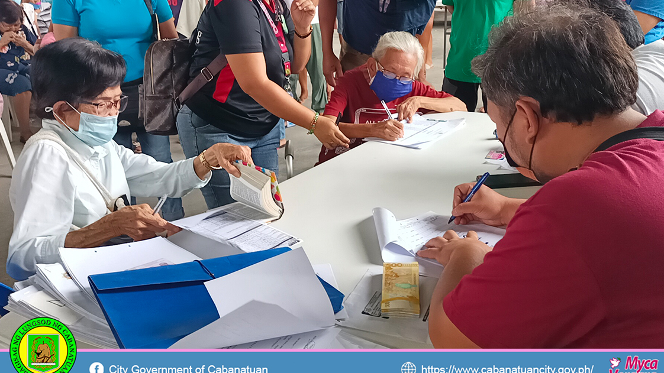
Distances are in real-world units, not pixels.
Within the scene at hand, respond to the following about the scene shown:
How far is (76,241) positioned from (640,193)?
47.7 inches

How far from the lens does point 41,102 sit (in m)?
1.41

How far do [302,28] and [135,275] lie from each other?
153 cm

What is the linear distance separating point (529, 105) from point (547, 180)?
0.48 feet

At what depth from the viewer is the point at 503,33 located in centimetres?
98

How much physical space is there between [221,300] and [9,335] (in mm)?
408

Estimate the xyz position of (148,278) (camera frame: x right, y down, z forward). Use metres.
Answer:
(-0.35, 0.17, 1.01)

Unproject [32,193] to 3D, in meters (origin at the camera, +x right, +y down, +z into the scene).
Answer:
(-0.73, 0.02, 1.31)

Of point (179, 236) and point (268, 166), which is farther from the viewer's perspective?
point (268, 166)

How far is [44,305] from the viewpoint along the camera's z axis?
1.01 metres

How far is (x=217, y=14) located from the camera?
69.5 inches

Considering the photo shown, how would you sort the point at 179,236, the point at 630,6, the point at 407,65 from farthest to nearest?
the point at 407,65 > the point at 630,6 > the point at 179,236

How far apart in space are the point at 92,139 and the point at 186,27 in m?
3.11

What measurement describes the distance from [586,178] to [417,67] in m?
1.90

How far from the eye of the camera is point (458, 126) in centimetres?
239

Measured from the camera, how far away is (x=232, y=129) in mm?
1998

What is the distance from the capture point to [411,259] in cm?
122

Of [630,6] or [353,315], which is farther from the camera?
[630,6]

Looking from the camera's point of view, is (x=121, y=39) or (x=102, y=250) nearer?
(x=102, y=250)

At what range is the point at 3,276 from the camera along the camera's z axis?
2.63 meters

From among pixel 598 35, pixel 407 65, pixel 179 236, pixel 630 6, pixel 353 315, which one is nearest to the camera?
pixel 598 35

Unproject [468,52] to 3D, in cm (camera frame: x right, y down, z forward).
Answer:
(77, -76, 303)

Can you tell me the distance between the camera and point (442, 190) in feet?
5.41
